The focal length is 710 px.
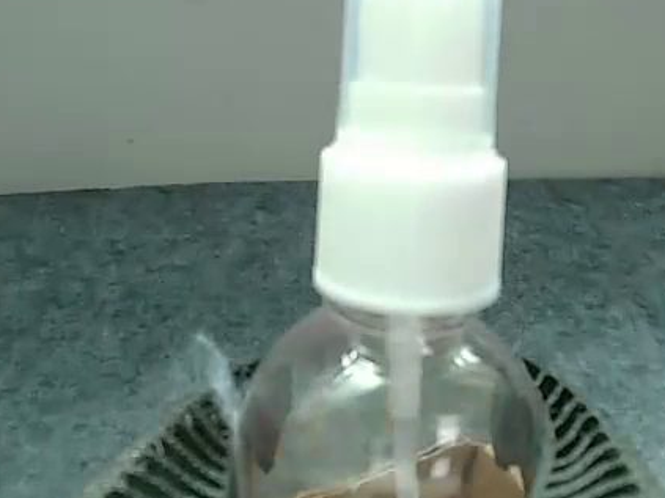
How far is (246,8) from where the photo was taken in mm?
275

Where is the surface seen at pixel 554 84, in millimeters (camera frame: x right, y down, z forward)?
(104, -78, 326)

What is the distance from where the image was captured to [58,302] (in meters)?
0.252

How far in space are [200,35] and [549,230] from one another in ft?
0.567

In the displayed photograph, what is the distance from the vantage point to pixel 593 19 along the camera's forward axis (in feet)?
1.018

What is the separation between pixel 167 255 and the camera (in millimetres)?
278

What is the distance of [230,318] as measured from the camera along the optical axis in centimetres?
25.4

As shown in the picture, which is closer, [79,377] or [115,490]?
[115,490]

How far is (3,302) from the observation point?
249 millimetres

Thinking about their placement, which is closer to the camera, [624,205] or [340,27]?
[340,27]

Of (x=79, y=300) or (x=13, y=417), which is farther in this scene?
(x=79, y=300)

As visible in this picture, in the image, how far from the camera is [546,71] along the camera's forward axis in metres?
0.321

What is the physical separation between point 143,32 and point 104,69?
0.021 meters

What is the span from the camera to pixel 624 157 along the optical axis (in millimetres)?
362

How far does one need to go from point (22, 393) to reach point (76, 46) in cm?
12.9

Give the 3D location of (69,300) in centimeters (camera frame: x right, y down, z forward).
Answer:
(-9.0, 1.8, 25.3)

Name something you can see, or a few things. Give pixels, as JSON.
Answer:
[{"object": "clear bottle", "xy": [392, 486]}]

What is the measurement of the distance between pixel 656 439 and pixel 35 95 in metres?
0.255
